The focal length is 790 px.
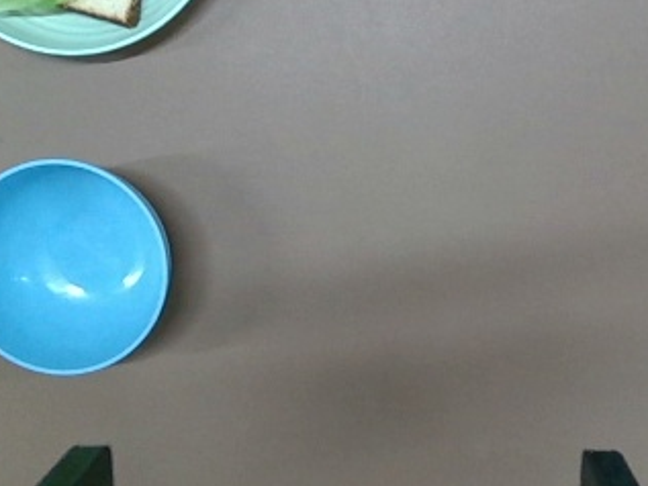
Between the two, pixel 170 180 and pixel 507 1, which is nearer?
pixel 507 1

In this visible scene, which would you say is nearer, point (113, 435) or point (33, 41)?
point (33, 41)

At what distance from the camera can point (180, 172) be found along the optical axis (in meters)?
0.539

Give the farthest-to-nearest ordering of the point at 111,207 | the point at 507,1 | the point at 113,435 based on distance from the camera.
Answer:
the point at 113,435, the point at 111,207, the point at 507,1

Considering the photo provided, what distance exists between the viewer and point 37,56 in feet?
1.757

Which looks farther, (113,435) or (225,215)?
(113,435)

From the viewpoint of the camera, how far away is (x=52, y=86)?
21.18 inches

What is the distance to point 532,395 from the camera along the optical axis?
1.770 ft

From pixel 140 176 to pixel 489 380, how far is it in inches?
10.75

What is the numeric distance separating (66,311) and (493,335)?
284 millimetres

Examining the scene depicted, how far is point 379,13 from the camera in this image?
505mm

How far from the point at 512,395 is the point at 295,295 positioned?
16.2cm

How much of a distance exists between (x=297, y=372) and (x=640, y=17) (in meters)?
0.330

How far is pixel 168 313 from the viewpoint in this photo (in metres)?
0.557

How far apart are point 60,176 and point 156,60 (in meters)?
0.097

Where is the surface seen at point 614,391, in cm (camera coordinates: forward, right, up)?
(53.3, 19.8, -10.1)

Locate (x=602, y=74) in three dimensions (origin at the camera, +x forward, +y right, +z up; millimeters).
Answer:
(496, 182, 110)

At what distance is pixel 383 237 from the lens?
531mm

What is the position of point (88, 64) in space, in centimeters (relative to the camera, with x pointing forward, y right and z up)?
(53.3, -15.5, 11.9)

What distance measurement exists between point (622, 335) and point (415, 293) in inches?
5.61

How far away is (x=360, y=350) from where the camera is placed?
0.547 m

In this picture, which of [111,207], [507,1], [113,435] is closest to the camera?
[507,1]

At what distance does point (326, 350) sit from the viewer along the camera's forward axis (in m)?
0.549
